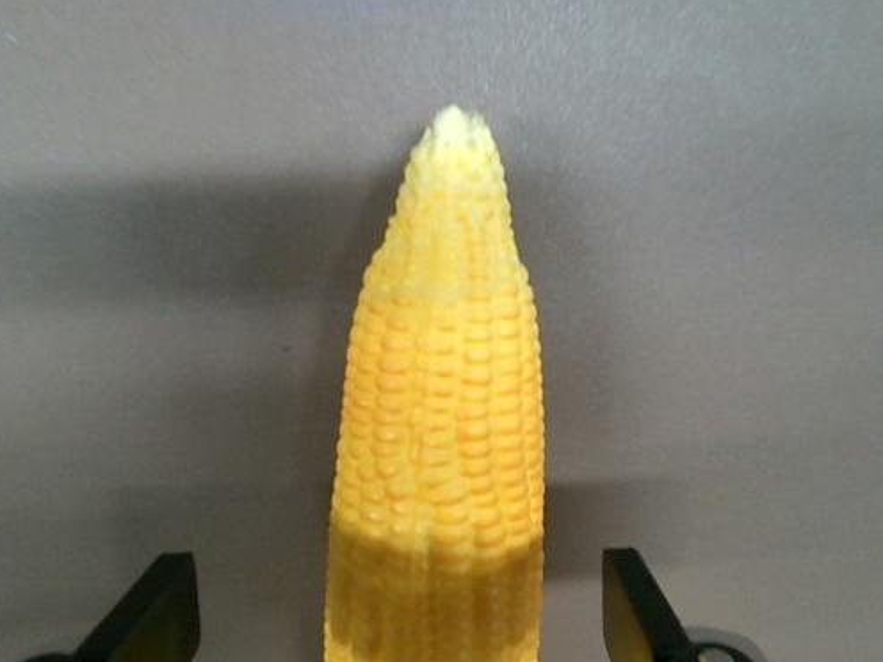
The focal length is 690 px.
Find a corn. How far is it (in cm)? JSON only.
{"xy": [433, 604], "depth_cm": 13.4}
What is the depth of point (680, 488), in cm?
16.7
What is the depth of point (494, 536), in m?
0.134
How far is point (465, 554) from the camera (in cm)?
13.3
